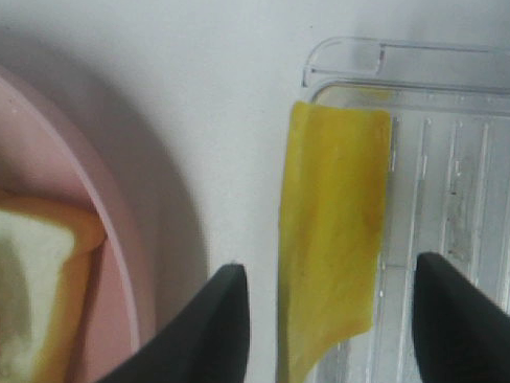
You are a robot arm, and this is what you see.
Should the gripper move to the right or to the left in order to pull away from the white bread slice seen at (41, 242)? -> right
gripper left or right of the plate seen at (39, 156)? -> right
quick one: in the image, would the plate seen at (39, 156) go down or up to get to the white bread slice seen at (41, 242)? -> down
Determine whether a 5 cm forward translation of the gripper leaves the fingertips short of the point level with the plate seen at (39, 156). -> yes
